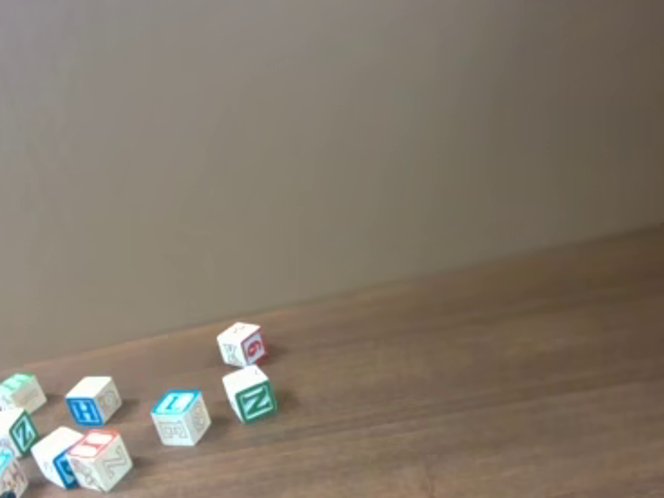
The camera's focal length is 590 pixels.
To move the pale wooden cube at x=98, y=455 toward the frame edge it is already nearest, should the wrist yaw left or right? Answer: Right.
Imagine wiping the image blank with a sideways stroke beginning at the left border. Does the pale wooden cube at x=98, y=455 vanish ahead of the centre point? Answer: Yes.
